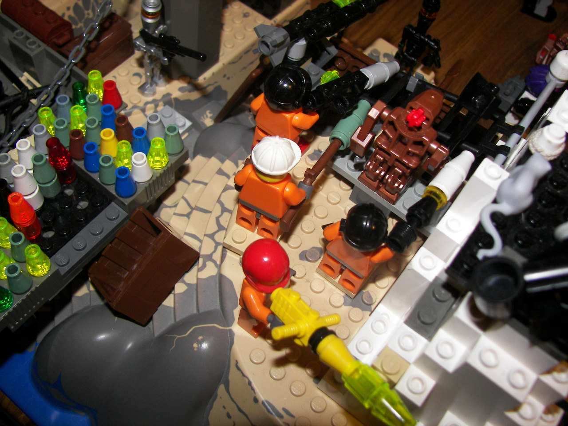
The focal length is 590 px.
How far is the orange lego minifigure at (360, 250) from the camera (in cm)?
18.1
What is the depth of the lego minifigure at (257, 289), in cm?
17.3
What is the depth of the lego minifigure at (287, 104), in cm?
20.3
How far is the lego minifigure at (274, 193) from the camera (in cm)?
18.8
